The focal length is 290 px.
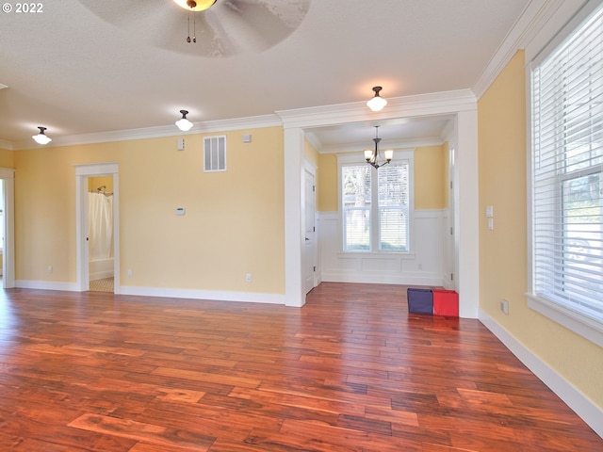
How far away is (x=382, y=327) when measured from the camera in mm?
3338

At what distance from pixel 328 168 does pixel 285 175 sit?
6.94 feet

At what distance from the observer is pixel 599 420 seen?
160 cm

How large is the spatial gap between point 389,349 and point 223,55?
313cm

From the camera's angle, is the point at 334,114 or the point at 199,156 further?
the point at 199,156

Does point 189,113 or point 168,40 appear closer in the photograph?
point 168,40

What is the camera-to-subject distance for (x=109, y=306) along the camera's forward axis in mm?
4312

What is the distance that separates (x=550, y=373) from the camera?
2053 millimetres

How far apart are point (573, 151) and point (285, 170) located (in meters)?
3.08

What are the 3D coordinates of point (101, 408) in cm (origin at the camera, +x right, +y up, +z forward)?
(-128, -116, 187)

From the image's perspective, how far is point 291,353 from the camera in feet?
8.72

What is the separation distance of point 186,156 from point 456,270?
438 centimetres

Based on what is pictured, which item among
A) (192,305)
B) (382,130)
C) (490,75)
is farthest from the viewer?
(382,130)

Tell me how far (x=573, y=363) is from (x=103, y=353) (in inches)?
143

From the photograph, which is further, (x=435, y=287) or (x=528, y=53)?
(x=435, y=287)

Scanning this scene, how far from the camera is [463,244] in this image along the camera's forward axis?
3.57 metres

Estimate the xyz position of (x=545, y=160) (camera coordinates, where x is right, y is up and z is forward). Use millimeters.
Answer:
(1777, 476, 2131)

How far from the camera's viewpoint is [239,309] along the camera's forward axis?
4.10 metres

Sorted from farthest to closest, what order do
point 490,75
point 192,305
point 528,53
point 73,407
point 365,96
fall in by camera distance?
point 192,305
point 365,96
point 490,75
point 528,53
point 73,407

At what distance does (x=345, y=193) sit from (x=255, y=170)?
227 centimetres

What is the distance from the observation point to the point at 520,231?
2486mm

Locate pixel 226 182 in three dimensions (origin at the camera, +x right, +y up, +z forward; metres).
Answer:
(-1.17, 0.69, 4.59)

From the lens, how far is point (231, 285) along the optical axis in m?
4.58
